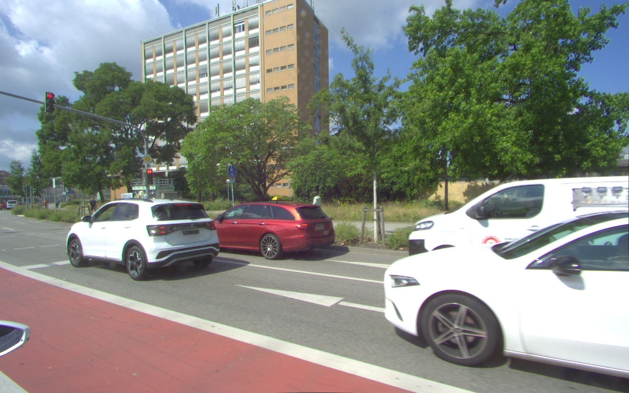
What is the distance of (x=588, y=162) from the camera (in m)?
14.3

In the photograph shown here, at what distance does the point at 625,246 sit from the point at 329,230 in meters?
6.51

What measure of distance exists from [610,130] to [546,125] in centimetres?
275

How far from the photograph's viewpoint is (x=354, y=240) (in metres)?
10.6

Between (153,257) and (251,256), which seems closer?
(153,257)

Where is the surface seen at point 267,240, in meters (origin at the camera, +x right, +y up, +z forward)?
(-1.27, -0.98, 8.61)

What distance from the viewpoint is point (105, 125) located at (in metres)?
48.7

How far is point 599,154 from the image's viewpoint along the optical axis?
552 inches

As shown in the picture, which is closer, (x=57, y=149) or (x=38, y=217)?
(x=38, y=217)

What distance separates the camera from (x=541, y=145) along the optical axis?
15.9 m

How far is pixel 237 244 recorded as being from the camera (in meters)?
9.07

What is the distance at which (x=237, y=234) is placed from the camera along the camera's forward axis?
354 inches

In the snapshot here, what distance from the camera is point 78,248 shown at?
7528 millimetres

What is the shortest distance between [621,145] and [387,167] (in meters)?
12.7

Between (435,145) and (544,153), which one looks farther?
(544,153)

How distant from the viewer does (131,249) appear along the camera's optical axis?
20.8ft

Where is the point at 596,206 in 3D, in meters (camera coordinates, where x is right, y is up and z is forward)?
(4.27, -0.06, 4.87)

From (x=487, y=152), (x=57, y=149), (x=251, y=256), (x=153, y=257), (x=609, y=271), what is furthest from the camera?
(x=57, y=149)

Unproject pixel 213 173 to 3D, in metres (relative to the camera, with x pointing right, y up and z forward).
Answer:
(-7.48, 2.06, 23.60)

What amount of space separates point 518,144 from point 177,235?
1511 cm

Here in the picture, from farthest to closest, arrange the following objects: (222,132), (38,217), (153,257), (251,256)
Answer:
1. (38,217)
2. (222,132)
3. (251,256)
4. (153,257)

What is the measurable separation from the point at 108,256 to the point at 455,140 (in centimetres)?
1246

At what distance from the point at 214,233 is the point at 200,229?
41 centimetres
